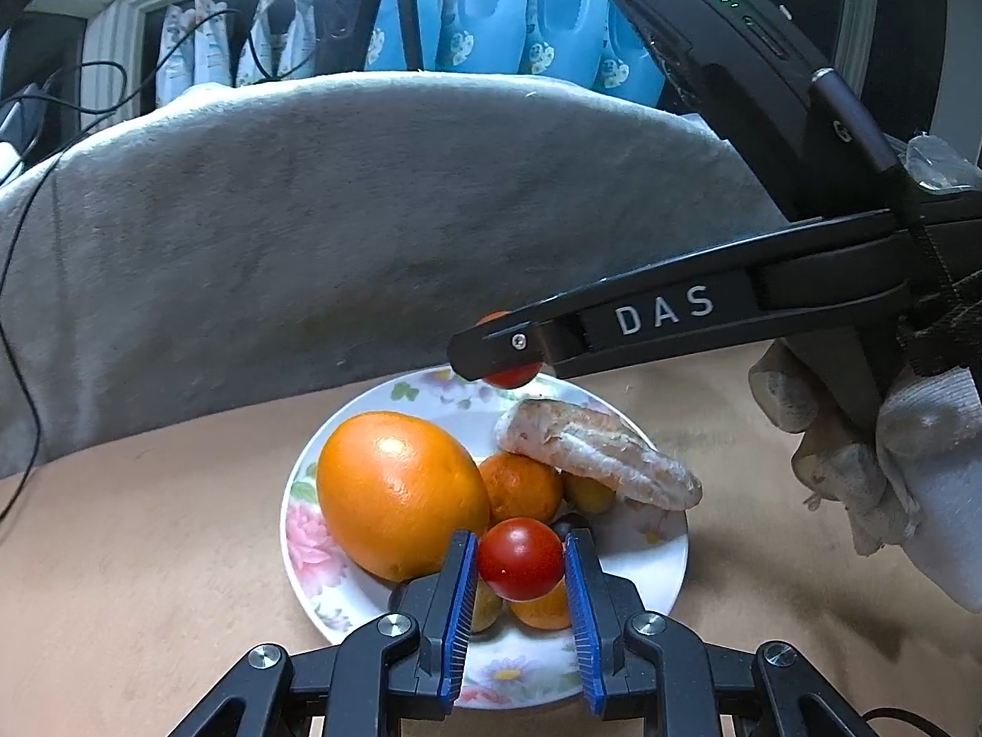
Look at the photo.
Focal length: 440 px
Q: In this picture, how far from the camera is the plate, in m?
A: Around 0.140 metres.
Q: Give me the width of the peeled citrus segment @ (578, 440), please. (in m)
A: About 0.027 metres across.
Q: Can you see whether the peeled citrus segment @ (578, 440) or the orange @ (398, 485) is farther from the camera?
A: the peeled citrus segment
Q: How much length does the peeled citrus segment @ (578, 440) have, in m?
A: I make the peeled citrus segment @ (578, 440) about 0.091 metres.
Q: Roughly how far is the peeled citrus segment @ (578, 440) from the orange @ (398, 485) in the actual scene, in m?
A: About 0.073 metres, straight-line.
